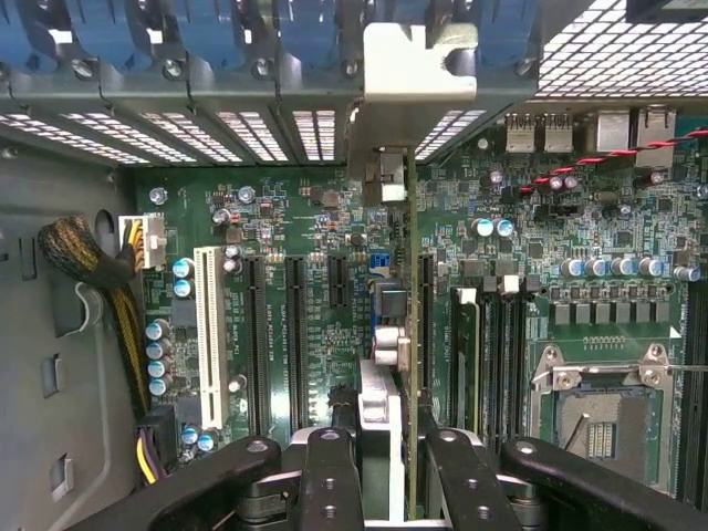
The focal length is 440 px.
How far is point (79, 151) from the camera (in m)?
0.15
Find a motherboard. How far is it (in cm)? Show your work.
Position in the image: (551, 290)
Opposite edges: (144, 281), (687, 316)
Size in pixels = √((687 − 144)² + (316 − 281)²) = 544 px
Actual size ≈ 27.6 cm
Depth = focal length × actual size / size in pixels = 440 × 27.6 / 544 = 22.3 cm
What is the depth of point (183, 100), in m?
0.10
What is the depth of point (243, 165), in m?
0.21
